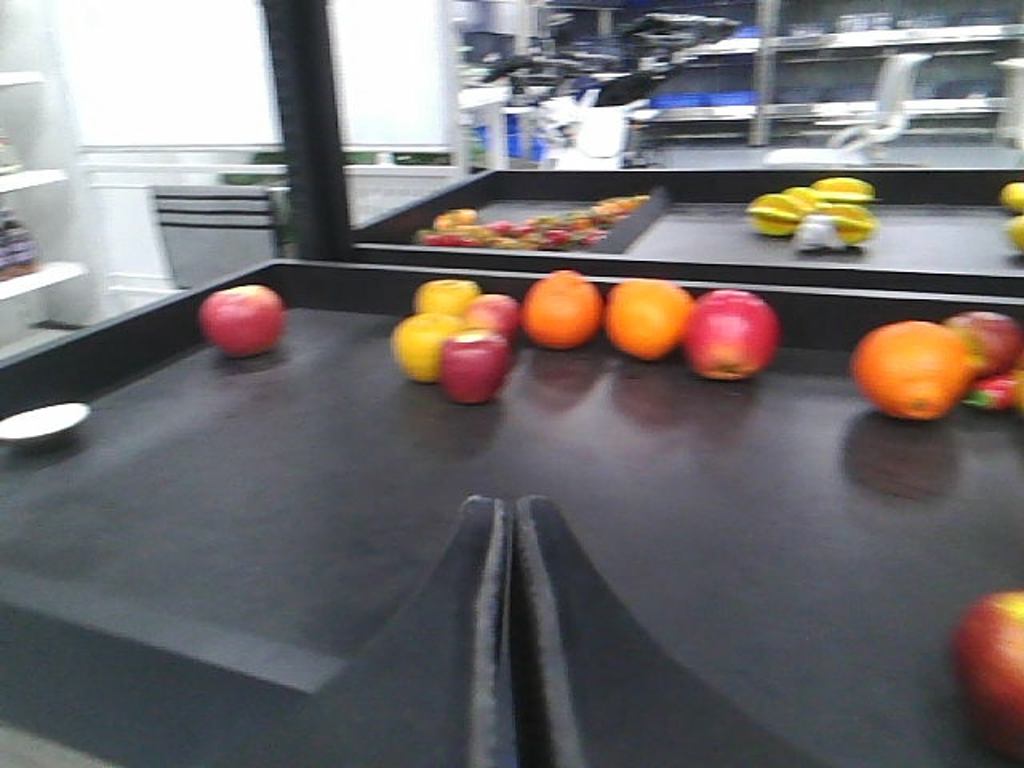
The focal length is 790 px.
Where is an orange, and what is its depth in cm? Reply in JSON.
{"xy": [912, 368], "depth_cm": 71.2}
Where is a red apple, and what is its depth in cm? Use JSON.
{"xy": [730, 343], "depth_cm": 81.7}
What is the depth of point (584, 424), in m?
0.78
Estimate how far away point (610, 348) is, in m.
0.97
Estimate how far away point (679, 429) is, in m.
0.76
